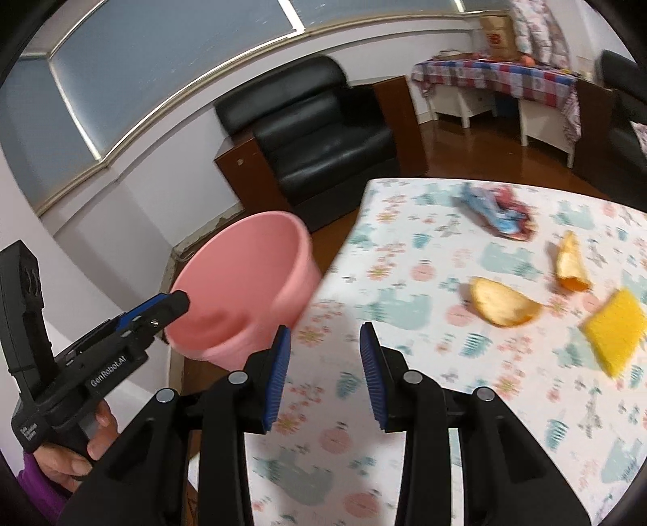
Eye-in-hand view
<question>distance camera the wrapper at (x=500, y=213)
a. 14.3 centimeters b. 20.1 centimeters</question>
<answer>b</answer>
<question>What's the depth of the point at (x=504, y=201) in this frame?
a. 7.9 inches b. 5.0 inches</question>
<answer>a</answer>
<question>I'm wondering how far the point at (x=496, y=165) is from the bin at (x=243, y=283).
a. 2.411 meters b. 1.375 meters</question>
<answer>b</answer>
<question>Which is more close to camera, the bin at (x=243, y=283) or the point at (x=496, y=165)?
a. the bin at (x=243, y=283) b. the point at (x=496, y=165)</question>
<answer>a</answer>
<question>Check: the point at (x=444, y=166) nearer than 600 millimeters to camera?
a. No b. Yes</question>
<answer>a</answer>
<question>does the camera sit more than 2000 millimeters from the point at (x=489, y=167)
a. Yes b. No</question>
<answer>b</answer>
